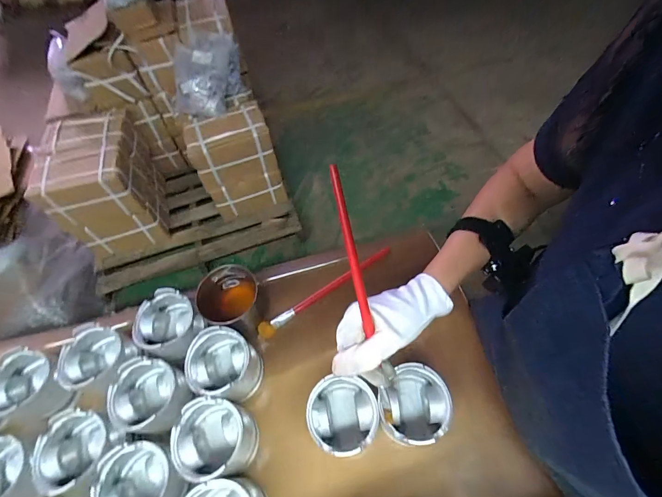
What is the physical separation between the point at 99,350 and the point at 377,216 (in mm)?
1440

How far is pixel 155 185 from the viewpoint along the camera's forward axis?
1687 mm

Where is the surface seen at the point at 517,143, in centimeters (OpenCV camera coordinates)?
(121.2, -68.5, 221.9)

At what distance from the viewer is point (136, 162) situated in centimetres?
152.4

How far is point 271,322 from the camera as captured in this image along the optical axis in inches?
22.41

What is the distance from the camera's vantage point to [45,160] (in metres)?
1.277

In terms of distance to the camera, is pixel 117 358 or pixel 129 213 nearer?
pixel 117 358

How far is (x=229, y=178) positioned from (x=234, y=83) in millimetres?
428

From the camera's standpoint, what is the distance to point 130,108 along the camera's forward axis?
1.531 meters

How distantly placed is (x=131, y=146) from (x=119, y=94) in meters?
0.219

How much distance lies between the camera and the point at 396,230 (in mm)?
1838

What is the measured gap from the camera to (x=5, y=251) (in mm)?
1320

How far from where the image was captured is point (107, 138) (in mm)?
1365

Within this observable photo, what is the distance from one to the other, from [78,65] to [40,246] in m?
0.762

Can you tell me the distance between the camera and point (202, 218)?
168.9 centimetres

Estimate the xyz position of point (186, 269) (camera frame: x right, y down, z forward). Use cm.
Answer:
(-65.8, 9.6, 155.7)

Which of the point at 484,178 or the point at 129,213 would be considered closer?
the point at 129,213

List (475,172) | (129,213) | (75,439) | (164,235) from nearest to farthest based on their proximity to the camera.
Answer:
(75,439) < (129,213) < (164,235) < (475,172)

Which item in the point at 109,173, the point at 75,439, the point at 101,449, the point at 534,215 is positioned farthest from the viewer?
the point at 109,173

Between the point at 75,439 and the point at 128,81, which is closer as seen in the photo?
the point at 75,439

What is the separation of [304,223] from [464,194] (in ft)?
3.186

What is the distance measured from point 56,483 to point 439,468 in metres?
0.498

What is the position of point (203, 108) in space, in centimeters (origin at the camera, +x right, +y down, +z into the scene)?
(-52.1, -56.8, 138.9)
